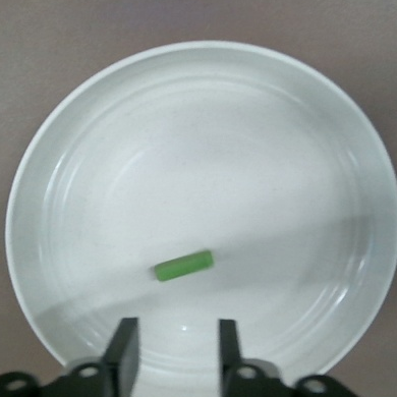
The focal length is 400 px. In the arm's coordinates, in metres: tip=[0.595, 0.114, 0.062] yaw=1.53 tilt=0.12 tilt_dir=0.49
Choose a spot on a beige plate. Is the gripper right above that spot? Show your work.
Beige plate: at (356, 158)
Spot straight below the gripper: (179, 282)
Gap right in the picture ~ 0.090 m
Gap up in the picture ~ 0.071 m
Picture right, in the arm's axes = (cos(yaw), sin(yaw)) = (cos(1.53), sin(1.53)) = (0.041, 0.999)
Picture up, in the arm's axes = (-sin(yaw), cos(yaw)) = (-0.999, 0.041)
Move = gap right * picture right + gap up * picture up = 0.090 * (0.041, 0.999) + 0.071 * (-0.999, 0.041) = (-0.067, 0.093) m
New position = tip + move = (0.595, 0.114) + (-0.067, 0.093) = (0.528, 0.207) m
Distance to move = sqrt((-0.067)**2 + 0.093**2) = 0.115 m
Lined up (within 0.02 m)? 0.115 >= 0.02, so no
